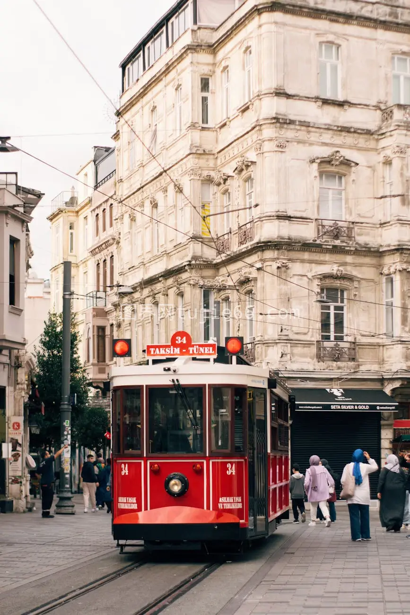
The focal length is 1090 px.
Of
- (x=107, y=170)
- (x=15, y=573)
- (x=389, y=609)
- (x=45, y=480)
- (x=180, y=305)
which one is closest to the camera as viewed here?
(x=389, y=609)

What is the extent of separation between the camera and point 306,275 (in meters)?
37.8

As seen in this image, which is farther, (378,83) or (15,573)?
(378,83)

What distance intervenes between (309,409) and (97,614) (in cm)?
2653

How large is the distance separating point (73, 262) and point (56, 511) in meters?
41.6

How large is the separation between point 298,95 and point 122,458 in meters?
25.1

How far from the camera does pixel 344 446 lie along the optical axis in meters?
38.9

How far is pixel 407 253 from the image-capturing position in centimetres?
3834

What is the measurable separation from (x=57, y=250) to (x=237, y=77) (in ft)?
108

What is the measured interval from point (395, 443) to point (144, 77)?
2042cm

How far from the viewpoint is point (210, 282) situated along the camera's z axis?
1660 inches

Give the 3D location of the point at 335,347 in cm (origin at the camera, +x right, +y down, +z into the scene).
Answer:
(454, 138, 3797)

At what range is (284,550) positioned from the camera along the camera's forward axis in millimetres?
17781

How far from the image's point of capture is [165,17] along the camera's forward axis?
46156 mm

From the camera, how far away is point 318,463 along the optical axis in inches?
976

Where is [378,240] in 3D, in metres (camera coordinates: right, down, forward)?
(6.22, -2.42, 39.12)

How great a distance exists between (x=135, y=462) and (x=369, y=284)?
24.4 meters

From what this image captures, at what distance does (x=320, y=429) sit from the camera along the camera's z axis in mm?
38719

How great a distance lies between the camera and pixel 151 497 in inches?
613

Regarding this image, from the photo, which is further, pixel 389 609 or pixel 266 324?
pixel 266 324

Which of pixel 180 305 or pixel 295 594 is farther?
pixel 180 305

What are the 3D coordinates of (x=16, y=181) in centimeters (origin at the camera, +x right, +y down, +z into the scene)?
(-529, -354, 3055)

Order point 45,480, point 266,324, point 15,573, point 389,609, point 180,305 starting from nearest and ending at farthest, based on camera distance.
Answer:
point 389,609, point 15,573, point 45,480, point 266,324, point 180,305
